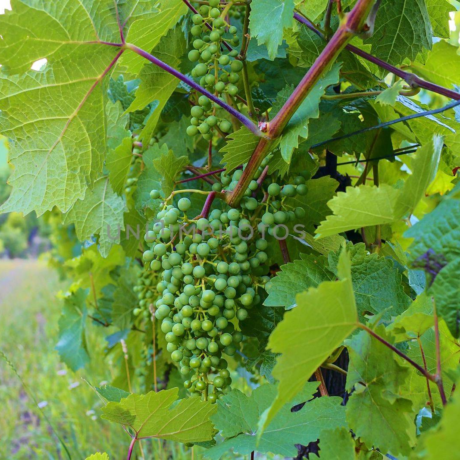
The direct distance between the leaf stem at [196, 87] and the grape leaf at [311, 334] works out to two hundred twenty-six millimetres.
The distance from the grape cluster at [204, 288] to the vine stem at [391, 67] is two hundred thirty-four millimetres.
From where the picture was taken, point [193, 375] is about five hundred fifty-two millimetres away.
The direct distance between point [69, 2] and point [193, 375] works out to three hundred thirty-four millimetres.
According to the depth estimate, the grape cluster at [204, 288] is five hundred ten millimetres from the camera.
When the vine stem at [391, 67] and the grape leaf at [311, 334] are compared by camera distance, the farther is the vine stem.
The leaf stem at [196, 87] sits four hundred eighty-seven millimetres from the camera.
